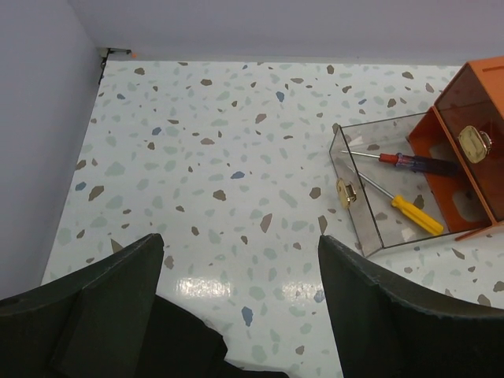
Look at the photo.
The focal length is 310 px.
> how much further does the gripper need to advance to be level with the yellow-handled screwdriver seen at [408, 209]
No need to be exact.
0.16 m
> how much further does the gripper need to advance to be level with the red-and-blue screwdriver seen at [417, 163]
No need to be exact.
0.23 m
